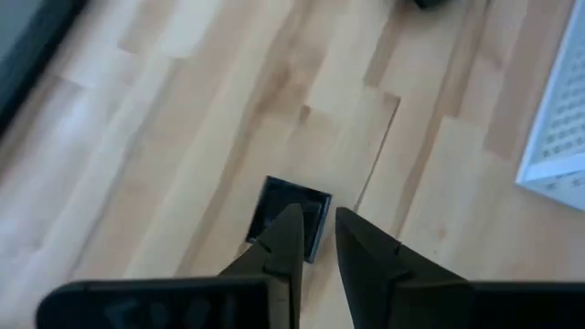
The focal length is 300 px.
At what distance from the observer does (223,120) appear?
0.299m

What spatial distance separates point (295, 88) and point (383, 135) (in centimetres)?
10.0

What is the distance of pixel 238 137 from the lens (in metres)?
0.295

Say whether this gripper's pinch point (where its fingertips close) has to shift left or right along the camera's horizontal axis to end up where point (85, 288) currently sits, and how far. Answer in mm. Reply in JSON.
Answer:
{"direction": "left", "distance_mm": 36}

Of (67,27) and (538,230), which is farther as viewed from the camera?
(67,27)

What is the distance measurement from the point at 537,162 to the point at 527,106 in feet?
0.186

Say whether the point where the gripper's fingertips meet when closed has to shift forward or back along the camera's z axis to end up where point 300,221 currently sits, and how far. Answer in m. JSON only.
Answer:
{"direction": "back", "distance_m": 0.019}

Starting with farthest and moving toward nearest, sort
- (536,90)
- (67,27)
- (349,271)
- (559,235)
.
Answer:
(67,27), (536,90), (559,235), (349,271)

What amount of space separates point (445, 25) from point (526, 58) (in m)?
0.086

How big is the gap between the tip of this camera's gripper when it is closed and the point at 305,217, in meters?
0.158

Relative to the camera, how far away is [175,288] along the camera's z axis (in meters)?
0.036

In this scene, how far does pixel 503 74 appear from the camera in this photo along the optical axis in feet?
0.971

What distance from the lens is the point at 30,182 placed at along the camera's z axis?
294mm

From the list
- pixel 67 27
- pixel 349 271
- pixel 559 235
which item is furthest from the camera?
pixel 67 27

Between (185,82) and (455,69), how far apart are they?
0.915 feet

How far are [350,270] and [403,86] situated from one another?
25.7 centimetres

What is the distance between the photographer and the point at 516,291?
36 mm

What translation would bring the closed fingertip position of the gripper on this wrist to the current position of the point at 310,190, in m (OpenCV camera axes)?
(0.004, 0.002, 0.157)

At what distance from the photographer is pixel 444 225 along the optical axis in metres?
0.270

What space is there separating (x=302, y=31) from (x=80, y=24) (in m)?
0.247

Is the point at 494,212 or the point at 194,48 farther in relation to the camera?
the point at 194,48

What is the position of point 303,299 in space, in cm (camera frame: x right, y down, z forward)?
(0.8, 11.8, 26.3)

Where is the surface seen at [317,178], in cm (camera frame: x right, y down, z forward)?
(2.2, 1.1, 28.3)

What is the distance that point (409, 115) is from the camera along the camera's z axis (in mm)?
292

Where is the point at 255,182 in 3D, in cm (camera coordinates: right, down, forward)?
(-3.8, 1.5, 28.5)

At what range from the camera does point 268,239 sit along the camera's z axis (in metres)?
0.077
